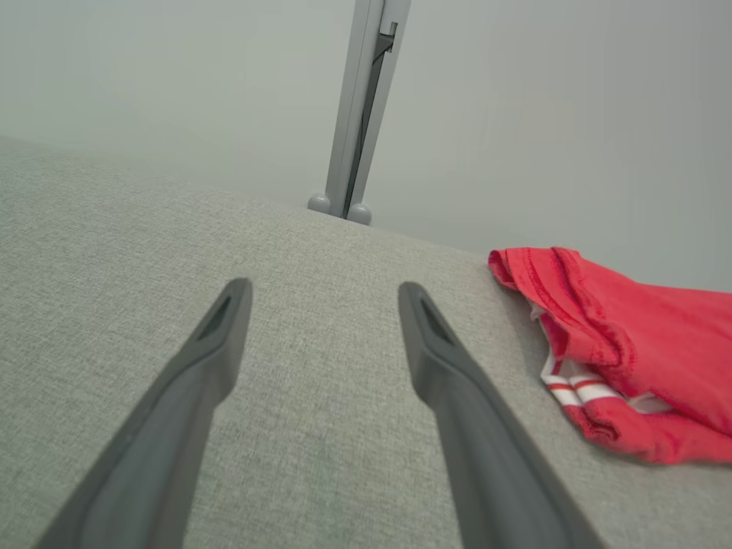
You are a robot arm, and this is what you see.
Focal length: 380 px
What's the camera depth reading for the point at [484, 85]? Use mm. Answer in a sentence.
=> The camera is separated from the point at [484, 85] by 490mm.
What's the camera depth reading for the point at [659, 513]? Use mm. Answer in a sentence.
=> The camera is separated from the point at [659, 513] by 170mm.
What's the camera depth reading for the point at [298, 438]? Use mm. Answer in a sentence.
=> The camera is separated from the point at [298, 438] by 153mm.
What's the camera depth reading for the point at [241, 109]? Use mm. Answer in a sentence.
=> The camera is separated from the point at [241, 109] by 553mm.
